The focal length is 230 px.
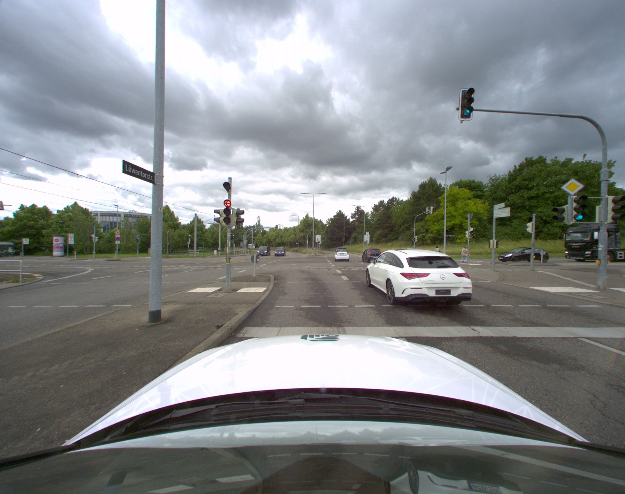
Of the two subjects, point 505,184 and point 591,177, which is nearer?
point 591,177

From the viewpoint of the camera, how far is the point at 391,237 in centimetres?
6717

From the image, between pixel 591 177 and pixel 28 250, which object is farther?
pixel 28 250

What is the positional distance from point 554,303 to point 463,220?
43.7m

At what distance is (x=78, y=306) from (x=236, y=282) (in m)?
4.81

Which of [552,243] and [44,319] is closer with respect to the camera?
[44,319]

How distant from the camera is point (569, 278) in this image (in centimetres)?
1030

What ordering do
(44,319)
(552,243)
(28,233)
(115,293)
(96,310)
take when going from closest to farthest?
(44,319) → (96,310) → (115,293) → (552,243) → (28,233)

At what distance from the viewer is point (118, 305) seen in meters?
6.38

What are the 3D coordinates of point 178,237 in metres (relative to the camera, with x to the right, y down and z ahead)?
(-33.96, -1.92, 57.49)

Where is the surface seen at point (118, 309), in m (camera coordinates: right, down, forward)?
(-4.58, 1.45, 5.40)

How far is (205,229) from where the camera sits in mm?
71848

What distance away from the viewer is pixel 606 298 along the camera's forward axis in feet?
21.2

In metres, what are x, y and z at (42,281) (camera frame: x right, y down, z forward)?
(-13.22, 1.69, 11.27)

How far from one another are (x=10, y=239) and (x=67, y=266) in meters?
54.8

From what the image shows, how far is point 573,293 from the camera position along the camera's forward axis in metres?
7.17

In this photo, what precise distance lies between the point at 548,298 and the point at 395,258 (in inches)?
184

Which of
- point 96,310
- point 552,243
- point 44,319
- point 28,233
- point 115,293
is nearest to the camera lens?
point 44,319

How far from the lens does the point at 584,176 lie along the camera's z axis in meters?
40.1

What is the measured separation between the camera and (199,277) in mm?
11833

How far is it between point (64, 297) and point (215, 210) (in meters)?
5.29

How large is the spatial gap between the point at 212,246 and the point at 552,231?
277ft

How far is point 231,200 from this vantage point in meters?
8.25
